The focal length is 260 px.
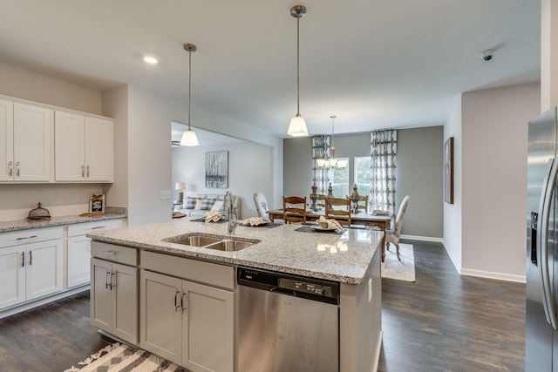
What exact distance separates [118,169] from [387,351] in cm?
382

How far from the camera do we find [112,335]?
7.41ft

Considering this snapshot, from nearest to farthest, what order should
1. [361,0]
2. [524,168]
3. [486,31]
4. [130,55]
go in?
[361,0]
[486,31]
[130,55]
[524,168]

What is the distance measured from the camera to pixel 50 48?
2596mm

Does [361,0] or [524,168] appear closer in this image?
[361,0]

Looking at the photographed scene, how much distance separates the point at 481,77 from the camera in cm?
329

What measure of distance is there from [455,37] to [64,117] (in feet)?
14.2

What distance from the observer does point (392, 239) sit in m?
4.39

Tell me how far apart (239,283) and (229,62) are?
2.37 metres

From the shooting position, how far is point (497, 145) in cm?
365

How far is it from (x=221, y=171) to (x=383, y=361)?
682 centimetres

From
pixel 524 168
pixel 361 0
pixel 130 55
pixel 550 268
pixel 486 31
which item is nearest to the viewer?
pixel 550 268

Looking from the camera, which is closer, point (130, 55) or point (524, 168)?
point (130, 55)

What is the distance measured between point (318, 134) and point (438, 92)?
11.5 feet

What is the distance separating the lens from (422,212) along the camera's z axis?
6121mm

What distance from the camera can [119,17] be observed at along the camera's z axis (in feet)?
6.94

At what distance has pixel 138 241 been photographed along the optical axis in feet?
6.34

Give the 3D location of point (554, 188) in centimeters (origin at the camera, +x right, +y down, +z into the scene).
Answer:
(133, 1, 127)

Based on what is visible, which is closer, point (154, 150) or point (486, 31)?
point (486, 31)

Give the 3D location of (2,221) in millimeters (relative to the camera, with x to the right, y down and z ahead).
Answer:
(-3088, 399, 2932)

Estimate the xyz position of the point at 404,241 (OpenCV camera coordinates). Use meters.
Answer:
(2.86, 1.27, 5.96)

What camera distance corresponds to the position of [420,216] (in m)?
6.14

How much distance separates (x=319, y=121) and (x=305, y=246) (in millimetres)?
4185
